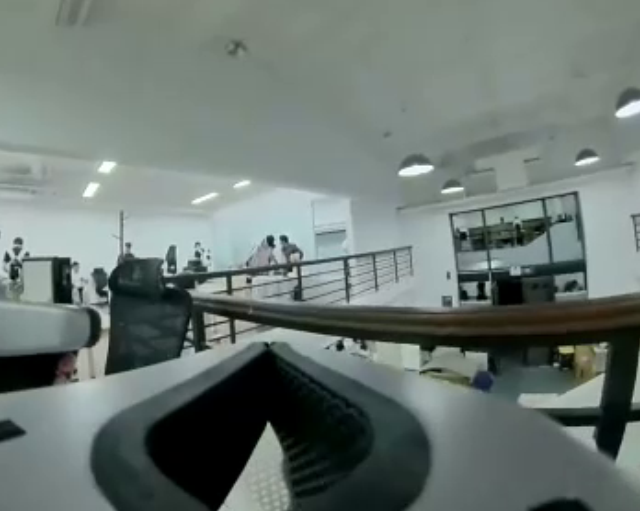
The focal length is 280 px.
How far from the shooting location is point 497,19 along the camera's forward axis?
7.522 ft

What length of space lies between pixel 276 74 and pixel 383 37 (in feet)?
4.698

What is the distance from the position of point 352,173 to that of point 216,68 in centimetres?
311.6

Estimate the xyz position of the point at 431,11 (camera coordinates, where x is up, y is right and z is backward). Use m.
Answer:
(2.554, 1.339, -2.256)

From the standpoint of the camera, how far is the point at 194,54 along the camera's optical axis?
2372mm

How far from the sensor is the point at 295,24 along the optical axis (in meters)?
2.309

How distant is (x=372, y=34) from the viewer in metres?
2.563

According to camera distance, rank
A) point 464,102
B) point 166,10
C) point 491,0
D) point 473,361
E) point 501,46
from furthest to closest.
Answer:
point 473,361 → point 464,102 → point 501,46 → point 491,0 → point 166,10

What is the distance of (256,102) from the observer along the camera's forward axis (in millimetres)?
3160

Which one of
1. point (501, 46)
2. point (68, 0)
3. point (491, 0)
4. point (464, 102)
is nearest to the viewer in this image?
point (68, 0)

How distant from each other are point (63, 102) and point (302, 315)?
8.712ft

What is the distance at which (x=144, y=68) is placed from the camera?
2019mm

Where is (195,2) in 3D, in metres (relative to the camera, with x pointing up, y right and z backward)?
(2.366, -1.102, -1.754)

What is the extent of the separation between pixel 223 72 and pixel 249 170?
1277 mm

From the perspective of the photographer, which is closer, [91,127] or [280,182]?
[91,127]

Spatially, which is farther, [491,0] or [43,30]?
[491,0]

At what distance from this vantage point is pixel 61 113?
4.953 ft

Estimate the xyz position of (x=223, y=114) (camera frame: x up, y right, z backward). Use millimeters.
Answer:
(1665, -1124, -2855)

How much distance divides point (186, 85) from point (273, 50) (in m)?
1.120

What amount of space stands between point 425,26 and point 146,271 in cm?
363.9

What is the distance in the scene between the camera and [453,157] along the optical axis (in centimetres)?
589.3

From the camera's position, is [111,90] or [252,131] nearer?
[111,90]

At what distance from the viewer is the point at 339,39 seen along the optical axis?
2.614 m
